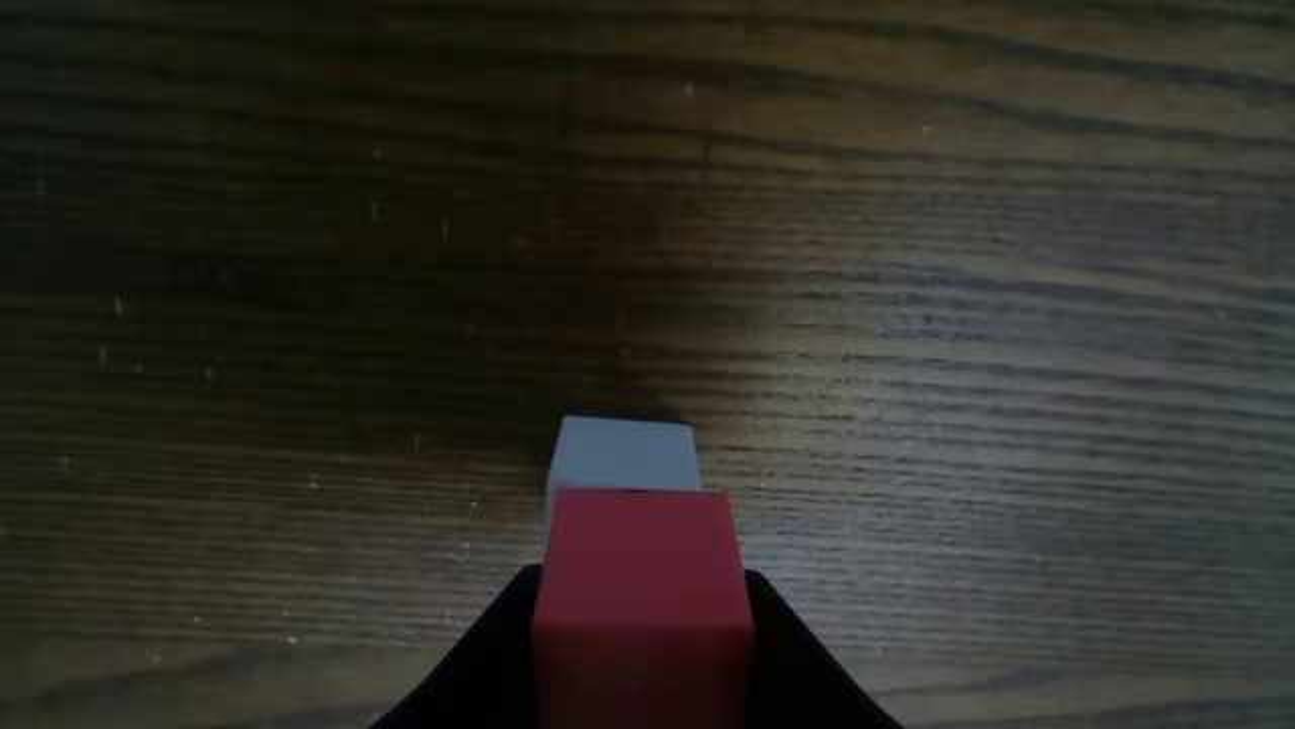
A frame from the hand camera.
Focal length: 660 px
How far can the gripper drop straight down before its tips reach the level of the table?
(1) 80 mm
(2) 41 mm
2
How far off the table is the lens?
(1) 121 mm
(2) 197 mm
1
